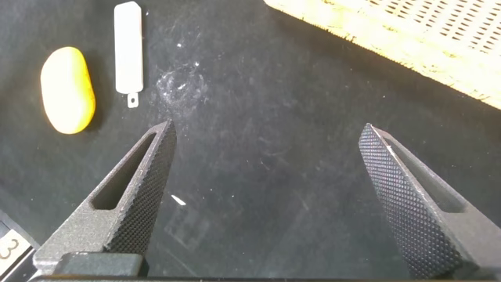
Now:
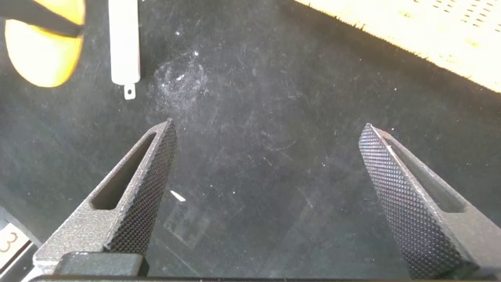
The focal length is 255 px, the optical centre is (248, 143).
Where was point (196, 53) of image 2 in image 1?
[196, 64]
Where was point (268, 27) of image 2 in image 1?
[264, 40]
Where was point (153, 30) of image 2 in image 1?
[155, 43]
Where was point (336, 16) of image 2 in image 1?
[327, 29]
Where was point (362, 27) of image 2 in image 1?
[351, 40]
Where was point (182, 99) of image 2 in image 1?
[183, 108]
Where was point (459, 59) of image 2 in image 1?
[440, 69]
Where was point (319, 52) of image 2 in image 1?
[313, 62]
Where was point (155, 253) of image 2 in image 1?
[156, 256]
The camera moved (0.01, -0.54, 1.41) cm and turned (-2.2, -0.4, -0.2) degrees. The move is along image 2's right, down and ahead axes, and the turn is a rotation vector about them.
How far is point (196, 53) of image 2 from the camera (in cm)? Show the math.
Match in image 1: (196, 64)
Lens distortion: small
With the camera's turn undone = (196, 64) rotated by (2.2, 0.4, 0.2) degrees = (197, 53)
Shift in x = 197 - 196 = 1 px, too small to triangulate
Depth ~ 31.6 cm
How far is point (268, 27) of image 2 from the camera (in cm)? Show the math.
Match in image 1: (264, 40)
Lens distortion: small
With the camera's turn undone = (264, 40) rotated by (2.2, 0.4, 0.2) degrees = (266, 28)
Shift in x = 266 - 268 = -2 px, too small to triangulate
Depth ~ 29.2 cm
